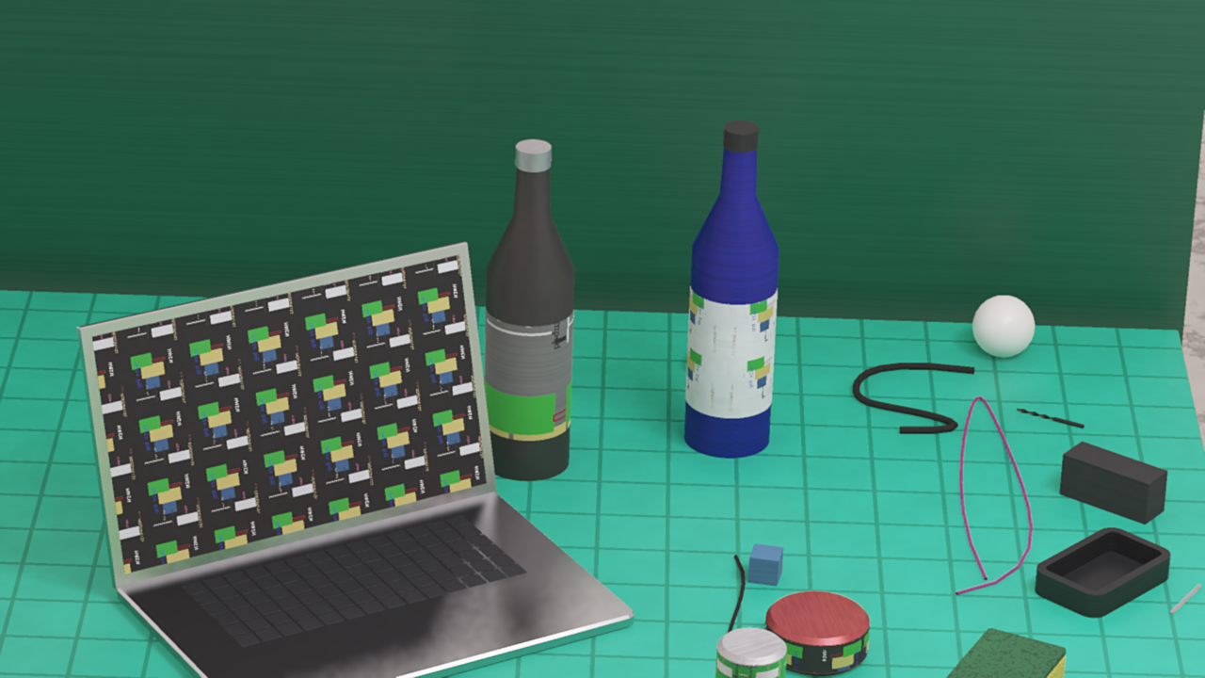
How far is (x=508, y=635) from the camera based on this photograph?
3.681 meters

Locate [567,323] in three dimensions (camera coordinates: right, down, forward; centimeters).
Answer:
(-3.0, -1.3, 389.5)

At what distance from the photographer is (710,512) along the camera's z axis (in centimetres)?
390.2

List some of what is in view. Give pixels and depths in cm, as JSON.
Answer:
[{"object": "block", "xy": [1113, 482], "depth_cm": 391.0}]

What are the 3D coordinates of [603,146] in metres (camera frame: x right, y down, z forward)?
(0.001, -0.179, 4.219)

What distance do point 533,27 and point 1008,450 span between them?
591mm

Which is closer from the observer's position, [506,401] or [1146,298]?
[506,401]

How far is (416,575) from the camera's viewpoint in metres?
3.764

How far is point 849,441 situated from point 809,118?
0.344 metres

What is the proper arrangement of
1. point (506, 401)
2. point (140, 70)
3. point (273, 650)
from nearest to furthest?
point (273, 650), point (506, 401), point (140, 70)

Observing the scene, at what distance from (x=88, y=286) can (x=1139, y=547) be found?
3.508 ft

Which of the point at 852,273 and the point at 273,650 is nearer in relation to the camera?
the point at 273,650

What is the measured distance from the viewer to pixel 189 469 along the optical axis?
375.0 cm

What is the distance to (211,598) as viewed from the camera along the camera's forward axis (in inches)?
146.39

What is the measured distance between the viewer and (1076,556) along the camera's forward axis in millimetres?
3820

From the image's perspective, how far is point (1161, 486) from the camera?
390.8 centimetres

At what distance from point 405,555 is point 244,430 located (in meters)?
0.170

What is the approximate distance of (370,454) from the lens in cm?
383.3
